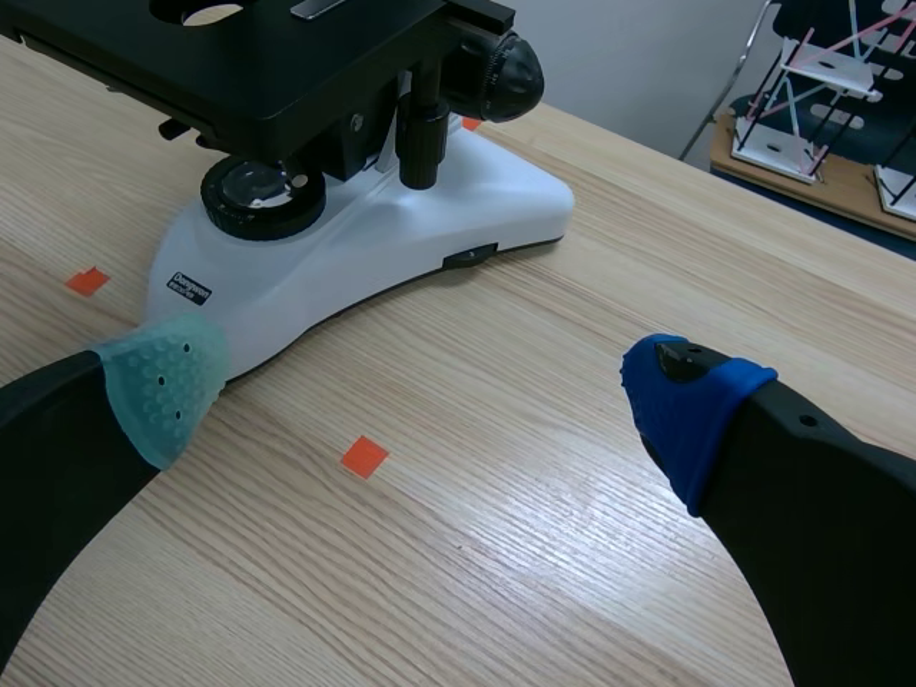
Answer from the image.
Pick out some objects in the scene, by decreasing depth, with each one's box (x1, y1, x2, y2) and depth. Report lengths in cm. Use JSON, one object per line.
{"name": "black chair", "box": [680, 0, 916, 169], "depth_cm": 110.4}
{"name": "orange tape square", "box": [66, 266, 110, 298], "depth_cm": 35.3}
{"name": "orange tape square", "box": [342, 437, 389, 479], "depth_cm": 31.0}

